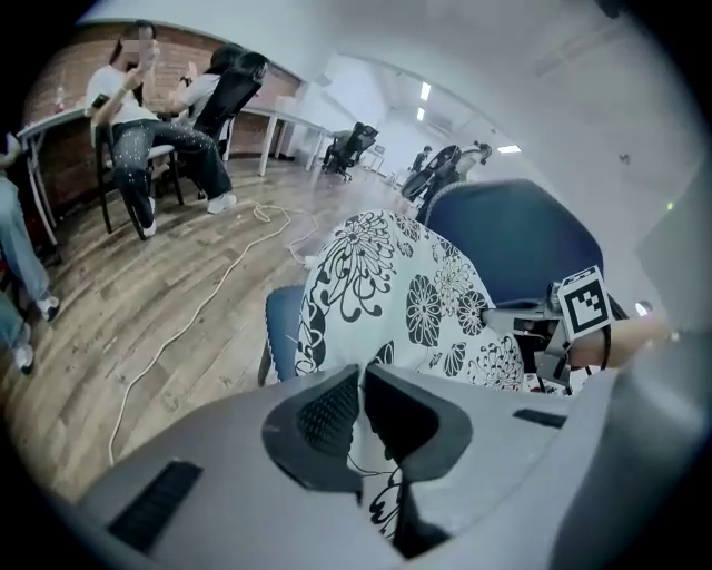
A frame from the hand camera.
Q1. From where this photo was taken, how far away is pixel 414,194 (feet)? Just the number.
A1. 6.3

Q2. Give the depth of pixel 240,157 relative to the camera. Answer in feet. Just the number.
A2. 6.1

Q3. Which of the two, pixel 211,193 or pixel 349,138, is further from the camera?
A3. pixel 349,138

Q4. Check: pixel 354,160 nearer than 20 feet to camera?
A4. Yes

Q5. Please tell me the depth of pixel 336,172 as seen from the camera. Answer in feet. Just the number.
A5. 10.5

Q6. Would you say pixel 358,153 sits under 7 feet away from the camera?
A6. No

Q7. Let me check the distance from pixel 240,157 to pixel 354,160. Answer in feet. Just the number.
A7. 6.5

